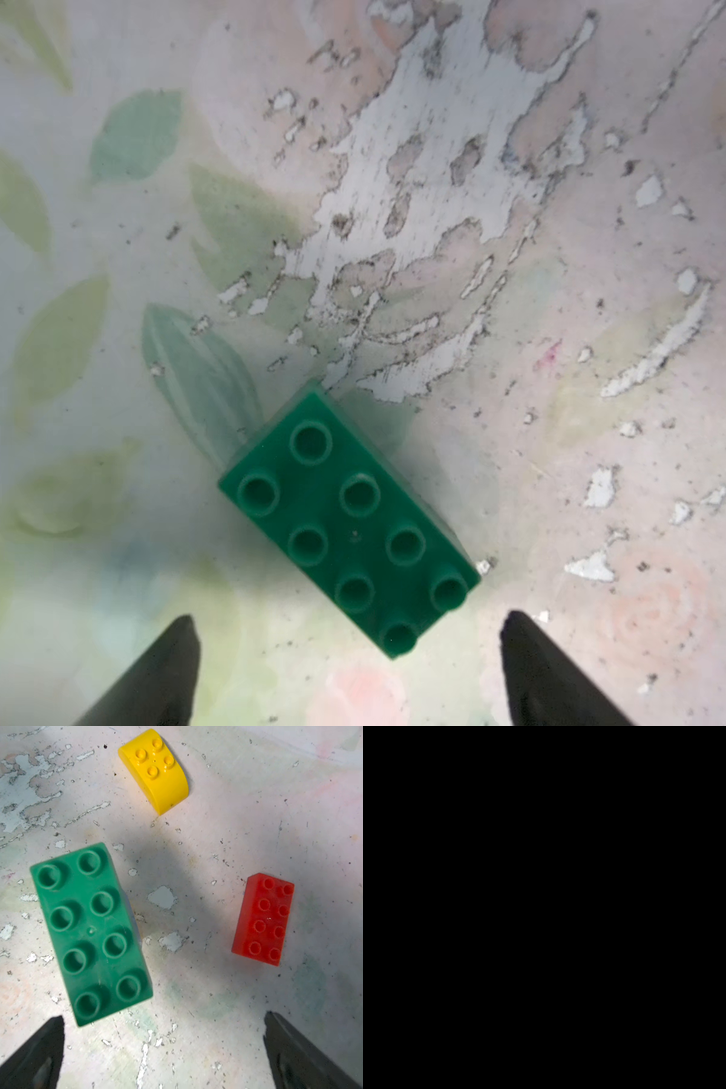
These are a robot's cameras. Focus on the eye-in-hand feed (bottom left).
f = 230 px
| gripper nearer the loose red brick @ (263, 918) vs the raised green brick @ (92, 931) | The raised green brick. |
